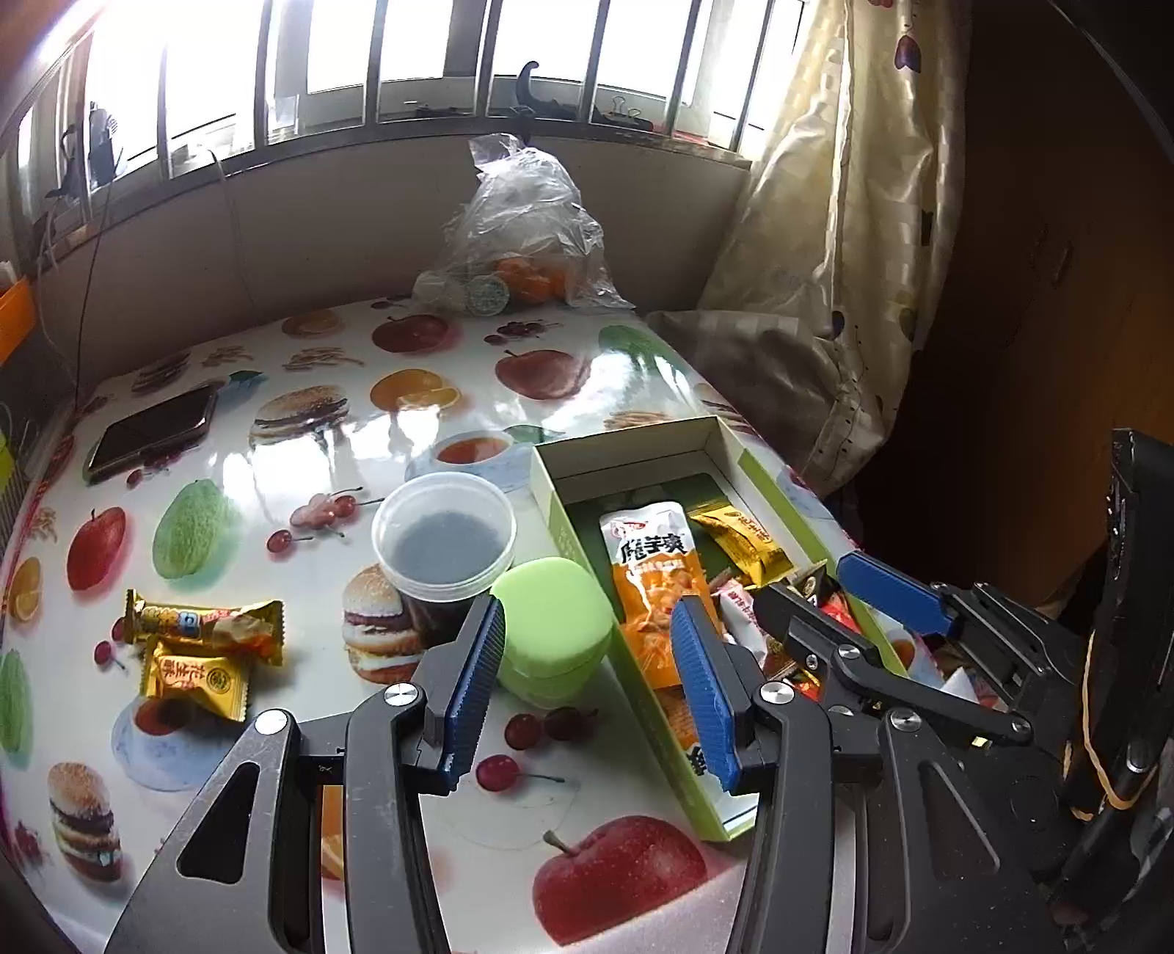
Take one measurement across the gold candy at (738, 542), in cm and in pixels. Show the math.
True size ≈ 2.9 cm
Edges: (725, 554), (760, 524)
Apparent size = sqrt((760 - 725)^2 + (554 - 524)^2) = 46 px
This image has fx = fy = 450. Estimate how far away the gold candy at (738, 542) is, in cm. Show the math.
Distance = focal length * true size / apparent size = 450 * 2.9 / 46 = 28.4 cm
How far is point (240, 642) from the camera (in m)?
0.18
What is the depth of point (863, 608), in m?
0.23
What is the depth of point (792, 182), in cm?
53.5
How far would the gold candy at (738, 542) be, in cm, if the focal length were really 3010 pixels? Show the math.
Distance = focal length * true size / apparent size = 3010 * 2.9 / 46 = 189.8 cm
